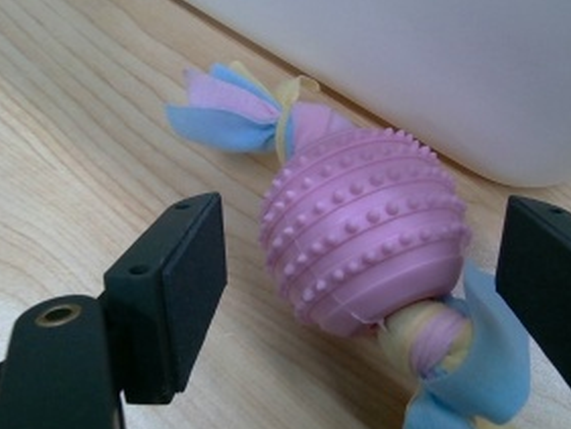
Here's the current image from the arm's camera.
Of the two, the pink studded ball toy at (364, 232) and the spot at pixel (244, 220), the one nearest the camera is the pink studded ball toy at (364, 232).
Looking at the spot at pixel (328, 218) and the spot at pixel (405, 110), what sits nearer the lens is the spot at pixel (328, 218).
From the viewpoint of this photo, the spot at pixel (484, 342) is nine centimetres away.
The distance from the camera to the spot at pixel (167, 369) comes out to seven centimetres.
The distance between the lens and the spot at pixel (362, 13) is thirteen centimetres.
Measured from the camera, the spot at pixel (252, 15) is sixteen centimetres away.
Between the spot at pixel (484, 342) and the spot at pixel (244, 220), the distance is nine centimetres.
